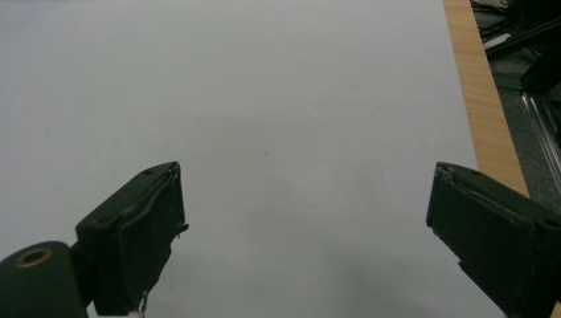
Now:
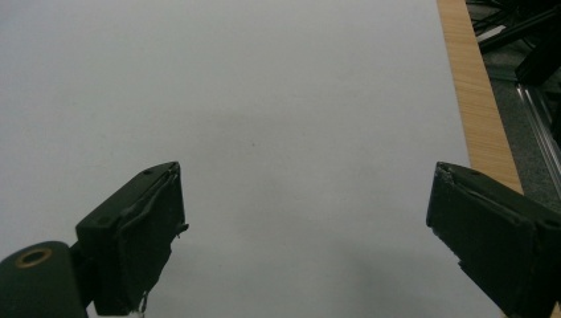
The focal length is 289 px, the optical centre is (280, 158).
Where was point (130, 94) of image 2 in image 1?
[143, 101]
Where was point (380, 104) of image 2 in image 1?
[390, 114]
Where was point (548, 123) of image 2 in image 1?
[553, 132]
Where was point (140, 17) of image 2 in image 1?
[153, 24]
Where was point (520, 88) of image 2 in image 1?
[525, 96]
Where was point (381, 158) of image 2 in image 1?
[391, 168]
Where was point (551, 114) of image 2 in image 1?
[556, 123]
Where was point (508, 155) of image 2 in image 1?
[517, 167]
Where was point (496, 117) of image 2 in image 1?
[505, 128]
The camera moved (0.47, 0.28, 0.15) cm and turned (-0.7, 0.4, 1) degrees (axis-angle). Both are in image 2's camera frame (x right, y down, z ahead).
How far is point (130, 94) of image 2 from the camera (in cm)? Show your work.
Same point in image 1: (143, 101)
Lens distortion: small
With the camera's turn undone = (143, 101) rotated by (0.7, -0.4, -1) degrees = (139, 100)
Parallax in x = 139 − 130 = 9 px, too small to triangulate
Depth ≈ 17.5 cm
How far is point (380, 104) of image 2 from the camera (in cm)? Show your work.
Same point in image 1: (390, 114)
Lens distortion: small
With the camera's turn undone = (390, 114) rotated by (0.7, -0.4, -1) degrees = (387, 109)
Parallax in x = 387 − 380 = 7 px, too small to triangulate
Depth ≈ 17.7 cm
